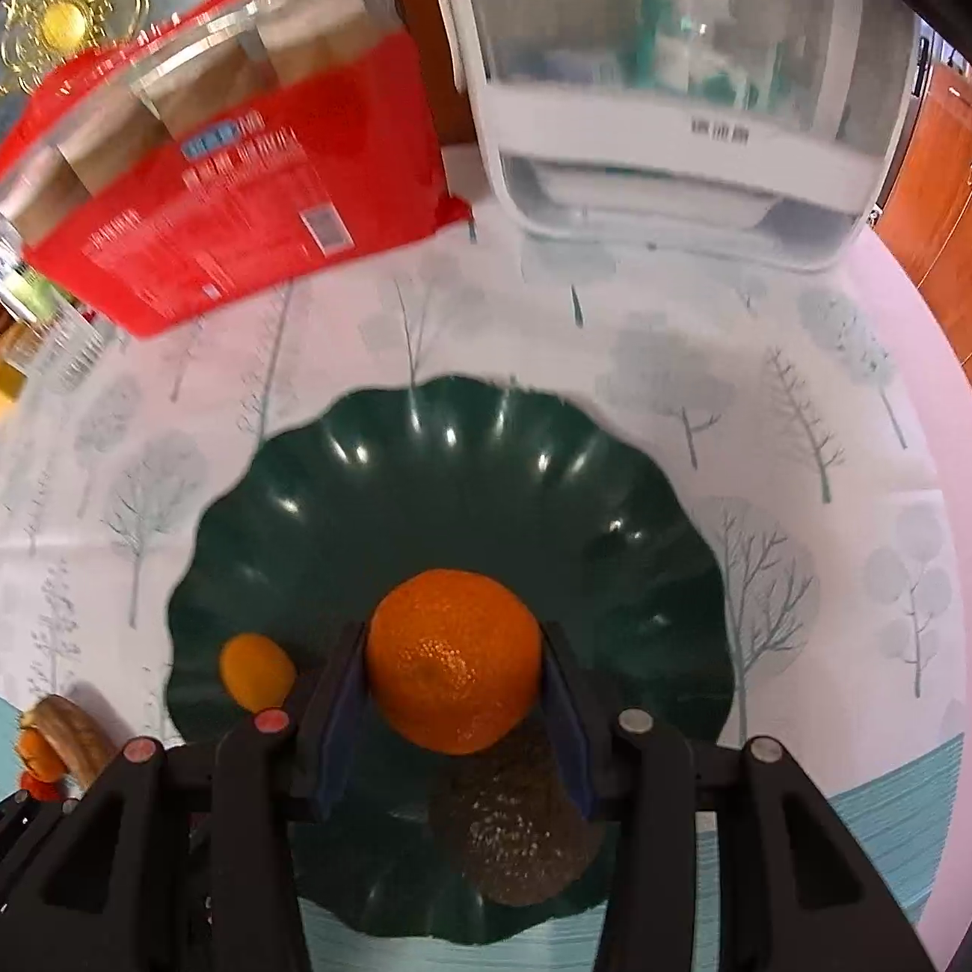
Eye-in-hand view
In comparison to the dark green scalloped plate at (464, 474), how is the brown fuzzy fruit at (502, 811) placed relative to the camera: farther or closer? closer
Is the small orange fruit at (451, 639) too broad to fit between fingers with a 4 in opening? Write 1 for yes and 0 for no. 0
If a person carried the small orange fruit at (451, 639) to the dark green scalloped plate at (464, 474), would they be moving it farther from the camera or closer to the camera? farther
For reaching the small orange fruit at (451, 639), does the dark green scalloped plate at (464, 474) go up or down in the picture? down
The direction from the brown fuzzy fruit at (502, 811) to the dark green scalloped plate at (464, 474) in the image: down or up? up
